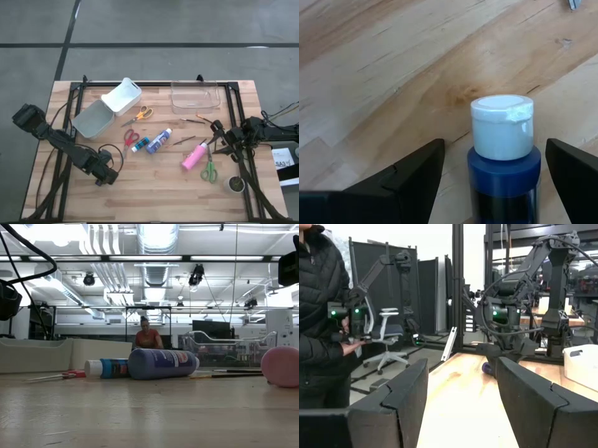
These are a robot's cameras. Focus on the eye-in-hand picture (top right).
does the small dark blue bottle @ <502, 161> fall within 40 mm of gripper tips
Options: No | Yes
Yes
